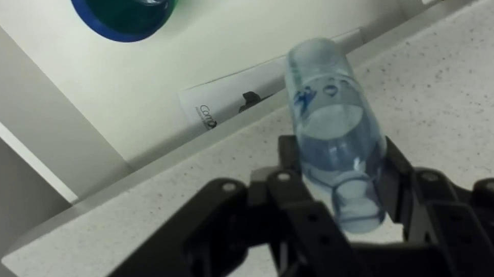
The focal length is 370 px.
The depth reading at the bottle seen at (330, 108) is 157 millimetres.
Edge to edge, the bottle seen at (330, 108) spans 35 millimetres.
